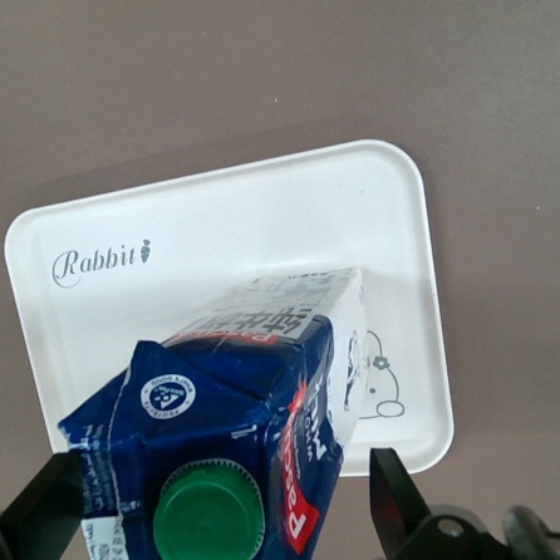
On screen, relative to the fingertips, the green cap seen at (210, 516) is lower.
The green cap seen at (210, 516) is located 1.5 in from the end effector's fingertips.
